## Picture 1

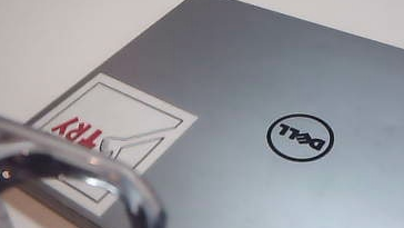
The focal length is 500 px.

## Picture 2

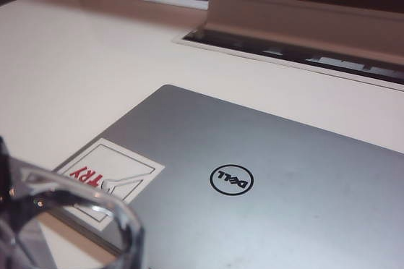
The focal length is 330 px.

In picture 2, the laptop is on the right.
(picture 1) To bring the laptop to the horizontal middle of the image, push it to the left.
